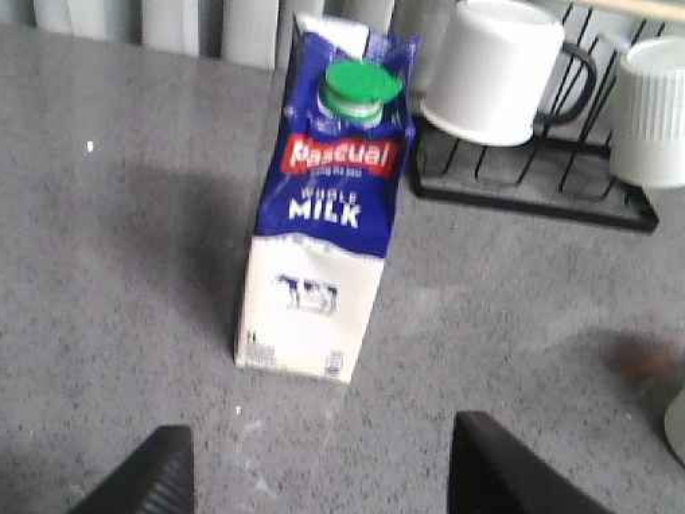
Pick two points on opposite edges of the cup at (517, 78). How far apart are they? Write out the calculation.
True span ≈ 12.6 cm
Edge pixels: (438, 52), (588, 102)
Apparent span = sqrt((588 - 438)^2 + (102 - 52)^2) = 158 px
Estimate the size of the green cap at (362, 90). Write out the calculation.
True span ≈ 3.2 cm
Edge pixels: (323, 83), (393, 97)
Apparent span = sqrt((393 - 323)^2 + (97 - 83)^2) = 71 px
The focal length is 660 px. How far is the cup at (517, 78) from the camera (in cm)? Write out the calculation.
Distance = focal length * true span / apparent span = 660 * 12.6 / 158 = 52.6 cm
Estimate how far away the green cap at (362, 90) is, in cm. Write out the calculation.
Distance = focal length * true span / apparent span = 660 * 3.2 / 71 = 29.7 cm
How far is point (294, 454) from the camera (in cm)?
37.9
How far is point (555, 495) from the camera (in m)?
0.086
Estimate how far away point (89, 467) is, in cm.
35.0
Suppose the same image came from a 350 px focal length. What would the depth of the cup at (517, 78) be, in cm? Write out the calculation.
Distance = focal length * true span / apparent span = 350 * 12.6 / 158 = 27.9 cm
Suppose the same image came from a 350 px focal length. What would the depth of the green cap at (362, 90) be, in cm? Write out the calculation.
Distance = focal length * true span / apparent span = 350 * 3.2 / 71 = 15.8 cm
